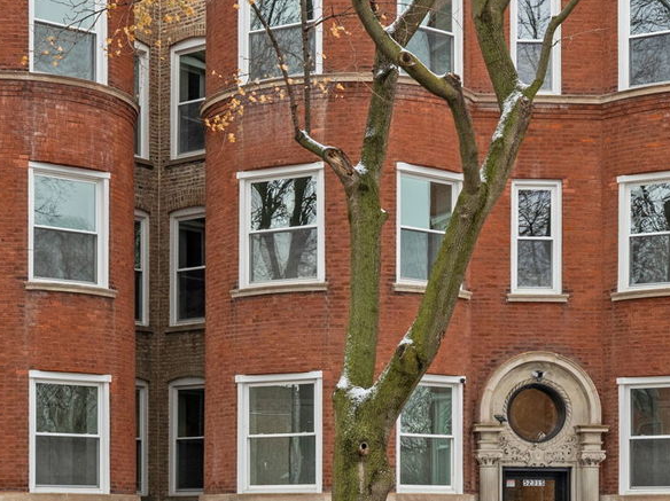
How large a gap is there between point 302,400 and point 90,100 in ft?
17.8

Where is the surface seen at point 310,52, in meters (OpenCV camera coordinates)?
(-0.33, -2.61, 23.24)

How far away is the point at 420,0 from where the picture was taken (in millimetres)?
18969

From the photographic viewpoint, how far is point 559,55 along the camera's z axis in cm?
2814

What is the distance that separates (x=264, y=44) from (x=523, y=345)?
6.07m

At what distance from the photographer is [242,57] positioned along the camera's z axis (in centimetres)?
2650

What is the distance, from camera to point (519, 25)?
28301 mm

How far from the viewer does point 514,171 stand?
1090 inches

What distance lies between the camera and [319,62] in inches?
1027

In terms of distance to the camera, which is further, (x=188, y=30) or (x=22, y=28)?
(x=188, y=30)

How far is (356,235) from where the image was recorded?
726 inches

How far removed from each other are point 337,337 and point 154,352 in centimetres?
501

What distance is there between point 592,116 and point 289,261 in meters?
5.56

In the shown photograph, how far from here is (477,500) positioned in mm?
26590

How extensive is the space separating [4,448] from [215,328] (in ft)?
12.8

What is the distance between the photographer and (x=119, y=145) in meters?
26.5

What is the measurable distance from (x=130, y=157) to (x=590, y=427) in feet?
26.5

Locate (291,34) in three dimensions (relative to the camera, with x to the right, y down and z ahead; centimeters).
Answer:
(-64, -323, 2642)

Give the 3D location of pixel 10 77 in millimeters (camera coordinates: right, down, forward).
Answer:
(-4660, -2498, 25072)
